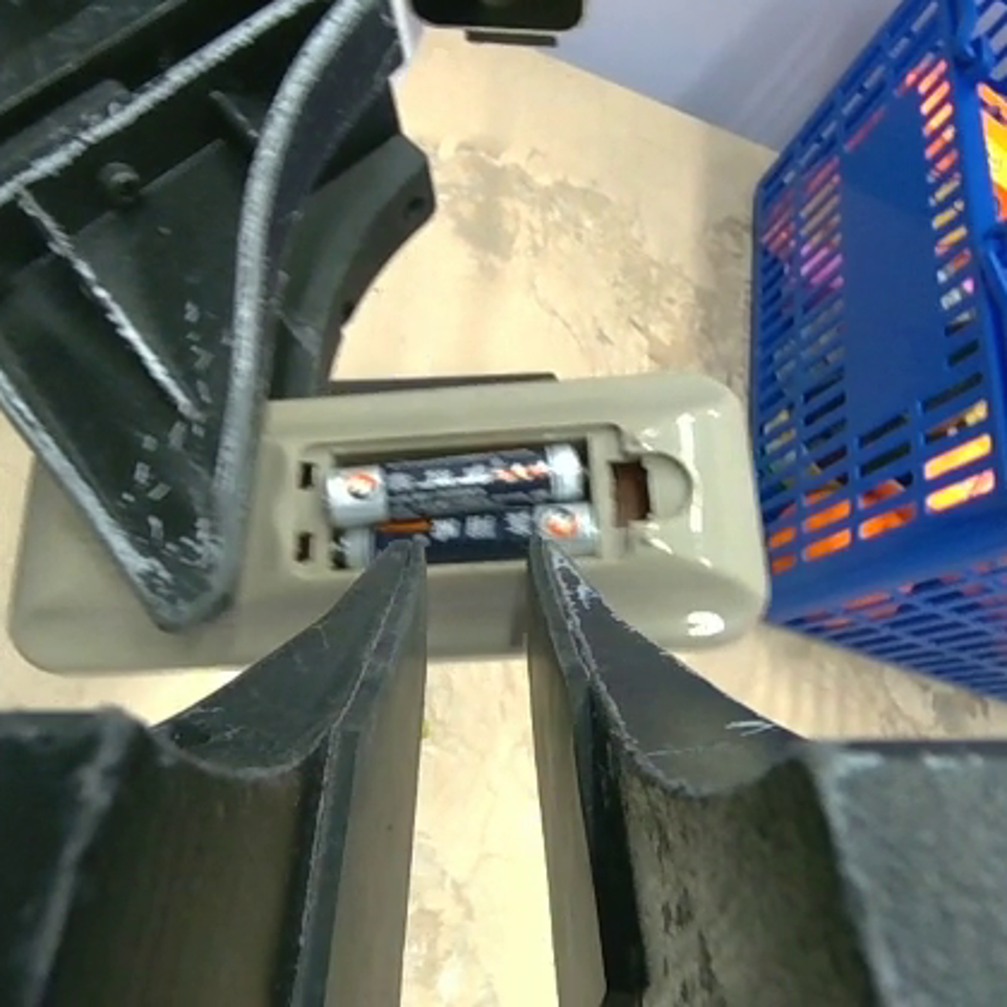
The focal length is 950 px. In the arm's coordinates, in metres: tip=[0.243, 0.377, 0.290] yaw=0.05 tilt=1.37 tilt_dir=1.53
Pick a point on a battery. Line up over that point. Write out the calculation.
Battery: pixel (516, 478)
Going straight down, the gripper lands at: (464, 567)
Offset right in the picture ≈ 0.006 m
Offset up in the picture ≈ 0.015 m
Picture right, in the arm's axes = (cos(yaw), sin(yaw)) = (cos(0.05), sin(0.05)) = (0.999, 0.050)
Picture up, in the arm's axes = (-sin(yaw), cos(yaw)) = (-0.050, 0.999)
Move = offset right · picture right + offset up · picture up = 0.006 · (0.999, 0.050) + 0.015 · (-0.050, 0.999) = (0.005, 0.015) m
New position = tip + move = (0.243, 0.377) + (0.005, 0.015) = (0.248, 0.392) m
Distance to move = √(0.005² + 0.015²) = 0.016 m
Lined up already (within 0.02 m)? 0.016 < 0.02, so yes
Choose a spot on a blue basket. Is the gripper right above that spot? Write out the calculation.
Blue basket: pixel (888, 324)
Going straight down, the gripper lands at: (464, 567)
Offset right in the picture ≈ 0.281 m
Offset up in the picture ≈ 0.213 m
Picture right, in the arm's axes = (cos(yaw), sin(yaw)) = (cos(0.05), sin(0.05)) = (0.999, 0.050)
Picture up, in the arm's axes = (-sin(yaw), cos(yaw)) = (-0.050, 0.999)
Move = offset right · picture right + offset up · picture up = 0.281 · (0.999, 0.050) + 0.213 · (-0.050, 0.999) = (0.270, 0.227) m
New position = tip + move = (0.243, 0.377) + (0.270, 0.227) = (0.513, 0.604) m
Distance to move = √(0.270² + 0.227²) = 0.353 m
Lined up (within 0.02 m)? 0.353 ≥ 0.02, so no
